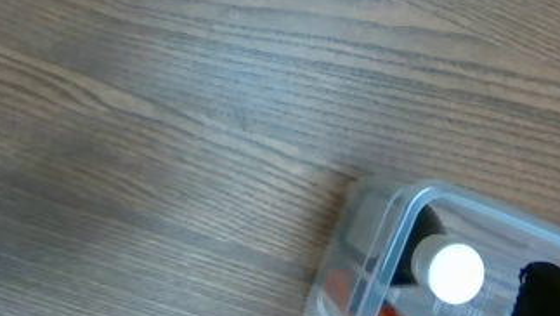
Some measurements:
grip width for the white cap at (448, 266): 3.5 cm
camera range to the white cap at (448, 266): 27.3 cm
